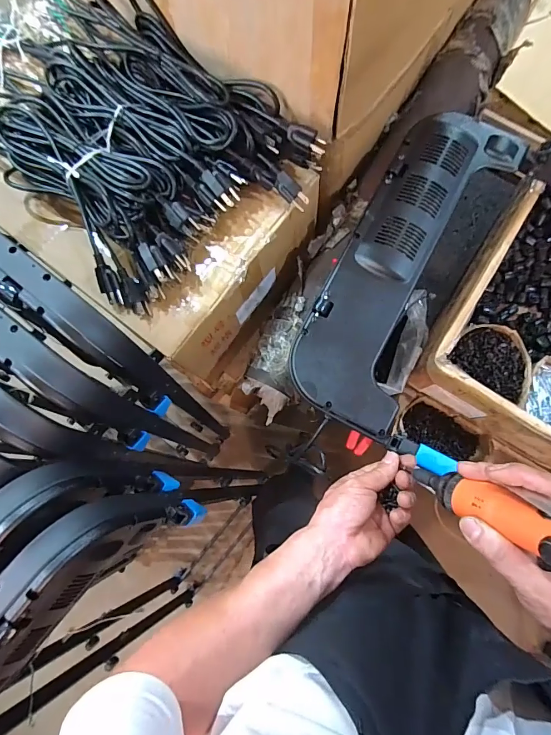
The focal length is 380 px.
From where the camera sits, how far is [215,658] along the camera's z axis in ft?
1.12

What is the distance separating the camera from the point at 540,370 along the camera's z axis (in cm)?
67.5

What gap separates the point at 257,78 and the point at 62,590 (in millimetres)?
636

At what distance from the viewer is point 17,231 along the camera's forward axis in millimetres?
569

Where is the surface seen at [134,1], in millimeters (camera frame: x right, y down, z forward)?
(-183, -476, 534)

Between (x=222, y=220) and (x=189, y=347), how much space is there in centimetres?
18.8

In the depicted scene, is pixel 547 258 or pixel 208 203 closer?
pixel 208 203

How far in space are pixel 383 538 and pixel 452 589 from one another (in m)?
0.23

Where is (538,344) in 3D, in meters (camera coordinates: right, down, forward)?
(0.496, -0.042, 0.717)

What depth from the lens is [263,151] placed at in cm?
52.9

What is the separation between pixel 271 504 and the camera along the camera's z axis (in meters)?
1.04

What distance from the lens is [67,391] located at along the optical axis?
413mm

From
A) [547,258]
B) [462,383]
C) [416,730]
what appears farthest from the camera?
[547,258]

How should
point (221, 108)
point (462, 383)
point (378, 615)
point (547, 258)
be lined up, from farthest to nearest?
point (547, 258), point (462, 383), point (221, 108), point (378, 615)

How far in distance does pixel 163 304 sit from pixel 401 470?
14.93 inches

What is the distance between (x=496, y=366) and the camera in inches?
26.78

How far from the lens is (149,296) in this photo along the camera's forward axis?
0.54 m

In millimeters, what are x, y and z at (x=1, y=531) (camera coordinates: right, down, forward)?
(-274, 166, 382)

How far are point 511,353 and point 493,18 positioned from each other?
0.55 m

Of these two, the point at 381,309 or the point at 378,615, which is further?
the point at 381,309

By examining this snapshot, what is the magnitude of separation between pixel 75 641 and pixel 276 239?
0.97m

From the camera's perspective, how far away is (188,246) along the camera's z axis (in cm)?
55.8

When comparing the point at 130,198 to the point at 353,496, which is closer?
the point at 353,496
